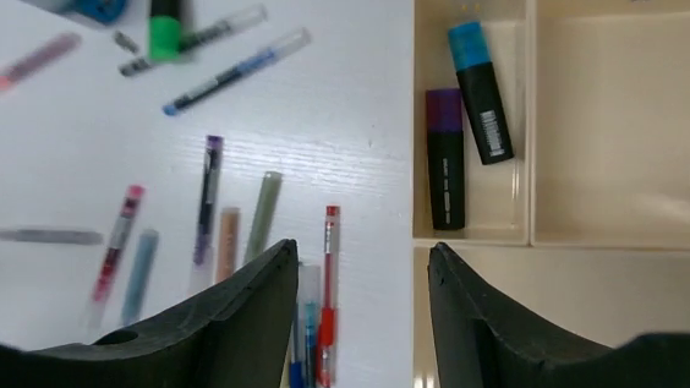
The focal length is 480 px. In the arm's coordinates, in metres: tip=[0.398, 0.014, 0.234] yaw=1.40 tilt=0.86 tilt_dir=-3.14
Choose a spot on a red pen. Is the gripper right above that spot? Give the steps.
Red pen: at (327, 343)
Where the gripper would land: (426, 209)
Offset right in the image ≈ -0.084 m
Offset up in the image ≈ -0.112 m
Image right, in the arm's axes = (cos(yaw), sin(yaw)) = (cos(1.40), sin(1.40)) = (0.170, 0.985)
Image up, in the arm's axes = (-sin(yaw), cos(yaw)) = (-0.985, 0.170)
Move = offset right * image right + offset up * image up = -0.084 * (0.170, 0.985) + (-0.112) * (-0.985, 0.170) = (0.096, -0.102) m
Goal = tip + move = (0.398, 0.014) + (0.096, -0.102) = (0.494, -0.088) m
Length of the move = sqrt(0.096^2 + (-0.102)^2) = 0.140 m
Lined up (within 0.02 m)? 0.140 >= 0.02, so no
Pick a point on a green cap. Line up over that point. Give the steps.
Green cap: at (164, 27)
Where the gripper would land: (426, 209)
Offset right in the image ≈ -0.222 m
Offset up in the image ≈ 0.147 m
Image right, in the arm's axes = (cos(yaw), sin(yaw)) = (cos(1.40), sin(1.40)) = (0.170, 0.985)
Image up, in the arm's axes = (-sin(yaw), cos(yaw)) = (-0.985, 0.170)
Move = offset right * image right + offset up * image up = -0.222 * (0.170, 0.985) + 0.147 * (-0.985, 0.170) = (-0.183, -0.194) m
Goal = tip + move = (0.398, 0.014) + (-0.183, -0.194) = (0.215, -0.180) m
Length of the move = sqrt((-0.183)^2 + (-0.194)^2) = 0.267 m
Lined up before moving (within 0.02 m)? 0.267 >= 0.02, so no
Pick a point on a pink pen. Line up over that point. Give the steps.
Pink pen: at (122, 224)
Where the gripper would land: (426, 209)
Offset right in the image ≈ -0.276 m
Offset up in the image ≈ -0.020 m
Image right, in the arm's axes = (cos(yaw), sin(yaw)) = (cos(1.40), sin(1.40)) = (0.170, 0.985)
Image up, in the arm's axes = (-sin(yaw), cos(yaw)) = (-0.985, 0.170)
Move = offset right * image right + offset up * image up = -0.276 * (0.170, 0.985) + (-0.020) * (-0.985, 0.170) = (-0.027, -0.275) m
Goal = tip + move = (0.398, 0.014) + (-0.027, -0.275) = (0.371, -0.261) m
Length of the move = sqrt((-0.027)^2 + (-0.275)^2) = 0.276 m
Lined up before moving (within 0.02 m)? 0.276 >= 0.02, so no
